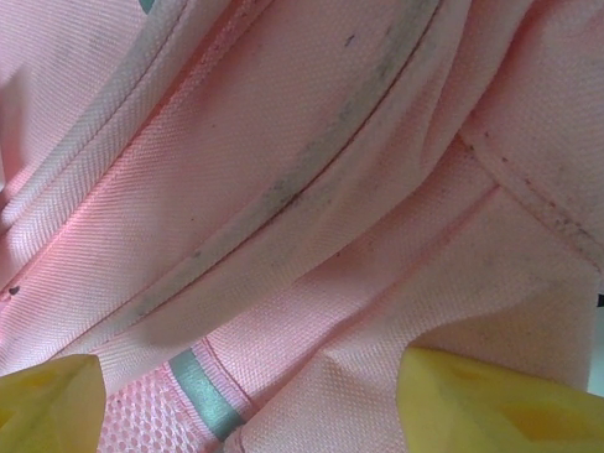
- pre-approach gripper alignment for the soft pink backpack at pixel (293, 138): right by 0.7 centimetres and up by 4.6 centimetres
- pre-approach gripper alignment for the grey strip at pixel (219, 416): left by 0.6 centimetres and down by 1.6 centimetres
